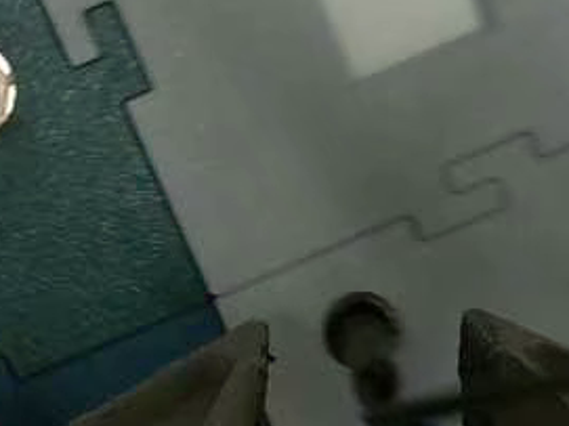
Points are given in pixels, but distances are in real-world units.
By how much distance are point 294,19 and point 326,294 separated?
0.158ft

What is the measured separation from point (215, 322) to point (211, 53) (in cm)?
4.7

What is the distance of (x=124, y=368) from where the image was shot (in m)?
0.160

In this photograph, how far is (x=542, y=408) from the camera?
104mm

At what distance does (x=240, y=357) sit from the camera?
0.118 metres

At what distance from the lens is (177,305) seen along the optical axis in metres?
0.159

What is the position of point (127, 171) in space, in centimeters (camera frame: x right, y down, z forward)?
(-2.7, -0.7, 15.4)

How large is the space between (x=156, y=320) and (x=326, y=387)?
0.033 meters

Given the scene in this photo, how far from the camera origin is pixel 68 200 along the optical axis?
15.5 centimetres

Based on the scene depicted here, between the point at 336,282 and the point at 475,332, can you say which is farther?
the point at 336,282

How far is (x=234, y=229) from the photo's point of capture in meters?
0.157

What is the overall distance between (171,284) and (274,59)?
0.141ft

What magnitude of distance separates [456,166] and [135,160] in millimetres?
56

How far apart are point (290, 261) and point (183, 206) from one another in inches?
0.83

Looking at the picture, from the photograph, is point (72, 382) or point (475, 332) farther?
point (72, 382)

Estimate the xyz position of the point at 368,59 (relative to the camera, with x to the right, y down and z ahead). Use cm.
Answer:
(1.5, -2.6, 15.3)

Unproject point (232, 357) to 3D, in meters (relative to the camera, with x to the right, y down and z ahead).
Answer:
(-0.007, 0.019, 0.118)

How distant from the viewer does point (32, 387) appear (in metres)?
0.160

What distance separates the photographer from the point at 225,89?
15.2cm

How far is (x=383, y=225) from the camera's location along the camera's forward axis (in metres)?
0.157
